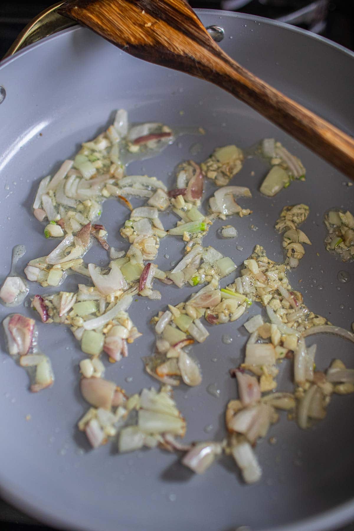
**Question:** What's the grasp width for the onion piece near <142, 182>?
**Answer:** Around 0.8 cm.

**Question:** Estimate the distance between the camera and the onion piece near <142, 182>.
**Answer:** Around 40.6 cm.

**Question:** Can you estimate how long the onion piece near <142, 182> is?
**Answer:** Around 3.0 cm.

